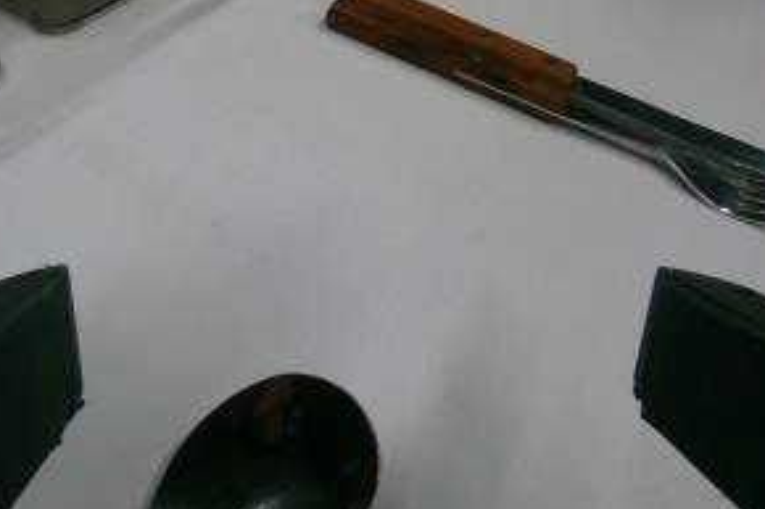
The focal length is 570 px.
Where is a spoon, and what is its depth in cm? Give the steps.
Position in the image: (257, 473)
Endpoints: (164, 469), (375, 469)
Span in pixels = 375 − 164 = 211 px
Real span ≈ 4.1 cm
Depth = focal length × real span / span in pixels = 570 × 4.1 / 211 = 11.1 cm
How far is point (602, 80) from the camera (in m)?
0.235
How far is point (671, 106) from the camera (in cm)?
22.9
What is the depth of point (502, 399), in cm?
14.1
